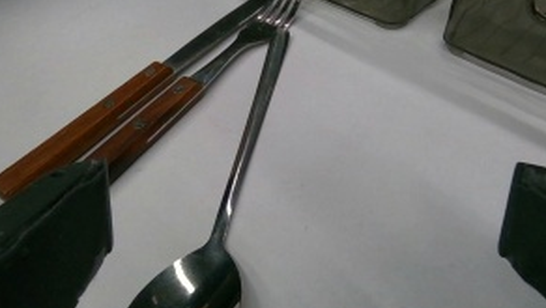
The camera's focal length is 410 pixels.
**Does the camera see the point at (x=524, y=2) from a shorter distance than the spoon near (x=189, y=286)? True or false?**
false

